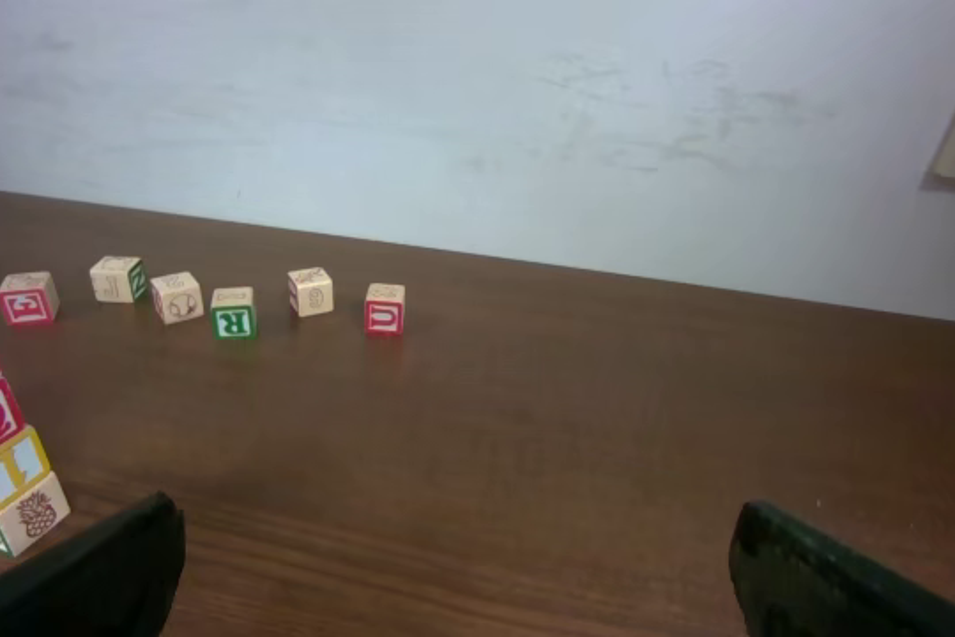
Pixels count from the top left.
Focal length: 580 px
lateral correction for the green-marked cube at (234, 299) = left
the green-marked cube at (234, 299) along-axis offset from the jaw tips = 13 in
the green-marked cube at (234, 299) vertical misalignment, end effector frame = 4 in down
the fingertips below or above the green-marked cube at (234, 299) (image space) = below
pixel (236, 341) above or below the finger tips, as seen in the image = above
